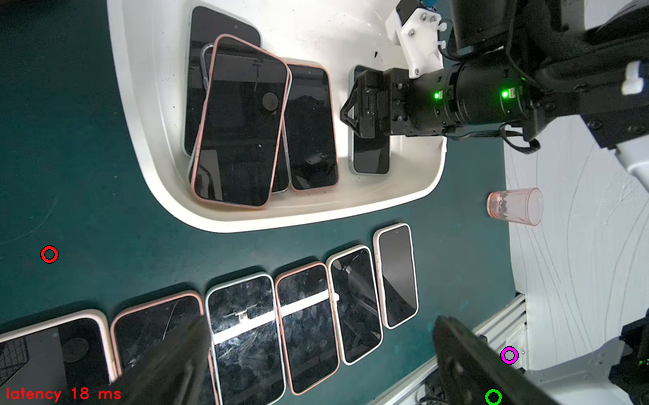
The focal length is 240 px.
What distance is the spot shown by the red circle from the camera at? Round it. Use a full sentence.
The spot shown by the red circle lies at roughly 20 centimeters from the camera.
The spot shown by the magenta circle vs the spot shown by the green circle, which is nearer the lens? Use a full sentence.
Between the spot shown by the magenta circle and the spot shown by the green circle, the one more in the foreground is the spot shown by the green circle.
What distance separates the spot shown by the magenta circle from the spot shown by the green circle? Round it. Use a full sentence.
In the real scene, the spot shown by the magenta circle and the spot shown by the green circle are separated by 73 centimeters, point to point.
